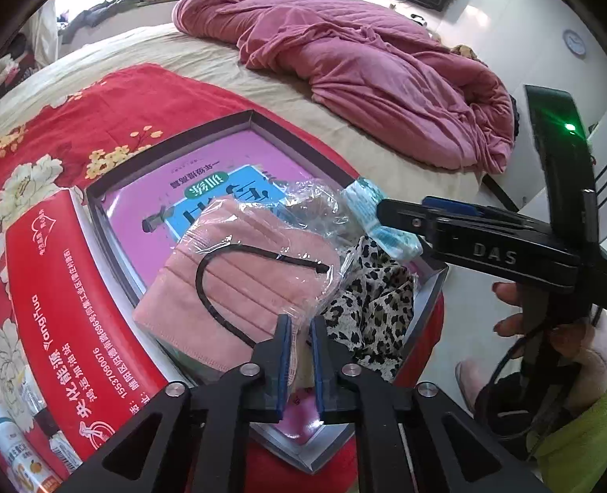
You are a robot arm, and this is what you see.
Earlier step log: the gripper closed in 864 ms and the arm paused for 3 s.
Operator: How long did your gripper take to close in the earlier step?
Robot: 864 ms
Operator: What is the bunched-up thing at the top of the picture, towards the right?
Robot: It is a crumpled pink quilt.
Operator: Camera distance of the point at x=367, y=201, in m? Reply in plain English.
Robot: Estimated at 0.191 m.
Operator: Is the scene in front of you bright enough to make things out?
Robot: Yes, the scene is well lit and the main objects are easy to make out.
Operator: How far is the crumpled pink quilt at x=367, y=67 away from the shallow dark-rimmed box at x=170, y=145, in m? Reply in plain English.
Robot: ~0.337 m
Operator: For my depth test, please say which of the shallow dark-rimmed box at x=170, y=145 and the crumpled pink quilt at x=367, y=67 is the farther object. Reply in plain English.
Robot: The more distant is the crumpled pink quilt.
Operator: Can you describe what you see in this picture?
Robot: A shallow box holding a pink pleated mask in clear plastic and a leopard-print cloth item sits on a bed with red floral fabric and a bunched pink quilt, with black gripper jaws in front and a hand holding a black device at the right.
Operator: Give me the depth of the pink face mask at x=228, y=288. Use m. Reply in plain English.
Robot: Close to 0.116 m.
